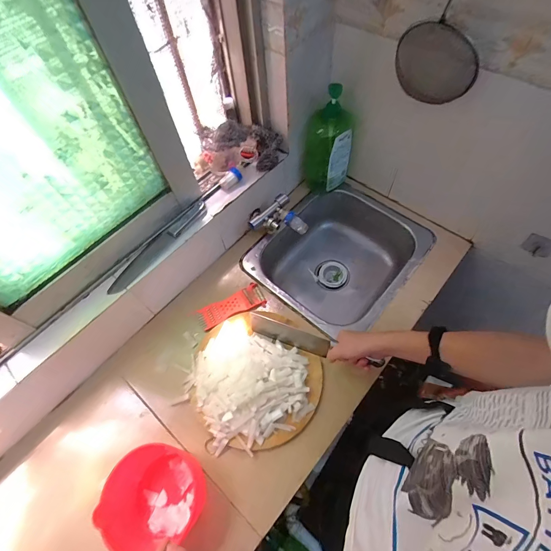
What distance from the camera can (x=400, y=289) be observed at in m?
0.774

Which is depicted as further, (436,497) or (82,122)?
(82,122)

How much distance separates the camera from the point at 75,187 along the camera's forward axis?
1.774ft

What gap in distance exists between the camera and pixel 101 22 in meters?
0.434

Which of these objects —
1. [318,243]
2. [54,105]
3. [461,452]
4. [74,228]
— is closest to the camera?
[461,452]

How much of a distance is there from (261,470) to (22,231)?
2.003 ft

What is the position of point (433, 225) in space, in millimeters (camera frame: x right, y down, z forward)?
(431, -137, 859)

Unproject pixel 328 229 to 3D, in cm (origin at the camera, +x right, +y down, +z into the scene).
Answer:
(16.4, -14.4, 98.2)

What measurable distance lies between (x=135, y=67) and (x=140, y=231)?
12.21 inches

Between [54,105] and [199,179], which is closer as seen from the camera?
[54,105]

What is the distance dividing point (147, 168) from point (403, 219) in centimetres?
67.0

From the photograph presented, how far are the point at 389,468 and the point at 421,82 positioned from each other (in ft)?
2.258

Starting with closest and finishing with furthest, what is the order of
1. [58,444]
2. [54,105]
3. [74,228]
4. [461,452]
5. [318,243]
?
[461,452], [54,105], [74,228], [58,444], [318,243]

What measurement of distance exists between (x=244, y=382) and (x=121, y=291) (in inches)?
12.73

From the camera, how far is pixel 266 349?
704 mm

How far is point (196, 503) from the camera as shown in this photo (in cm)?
59.3

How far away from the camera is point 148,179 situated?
25.34 inches

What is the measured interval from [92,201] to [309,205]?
1.906ft

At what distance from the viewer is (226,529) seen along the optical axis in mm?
576

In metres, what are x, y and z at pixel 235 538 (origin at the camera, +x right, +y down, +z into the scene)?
(-0.073, 0.474, 0.569)

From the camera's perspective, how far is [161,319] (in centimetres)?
79.6

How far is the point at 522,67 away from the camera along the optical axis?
526mm

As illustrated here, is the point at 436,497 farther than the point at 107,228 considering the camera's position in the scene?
No
